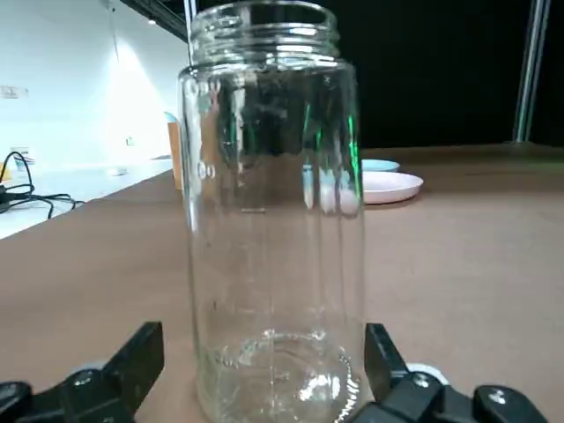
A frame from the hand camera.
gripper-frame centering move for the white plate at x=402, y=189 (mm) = right by 175 / up by 45
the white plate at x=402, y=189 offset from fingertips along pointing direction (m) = 0.354
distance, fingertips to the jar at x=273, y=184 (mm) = 69
